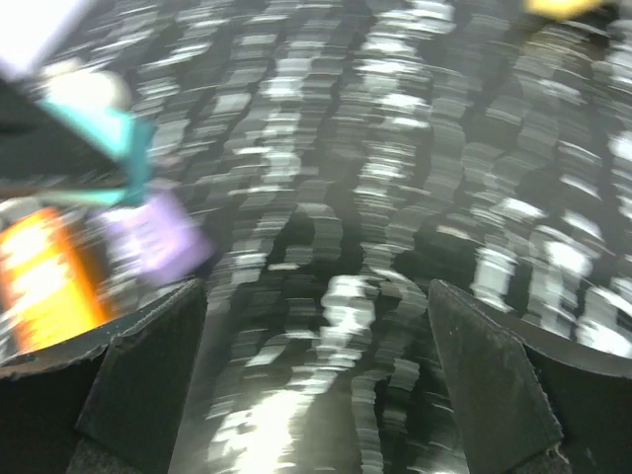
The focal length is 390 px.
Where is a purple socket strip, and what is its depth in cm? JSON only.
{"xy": [156, 241], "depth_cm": 31.4}
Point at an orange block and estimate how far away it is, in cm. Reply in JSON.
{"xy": [49, 291], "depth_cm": 31.6}
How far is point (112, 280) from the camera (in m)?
0.34
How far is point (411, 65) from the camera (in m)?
0.38
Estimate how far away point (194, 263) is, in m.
0.33
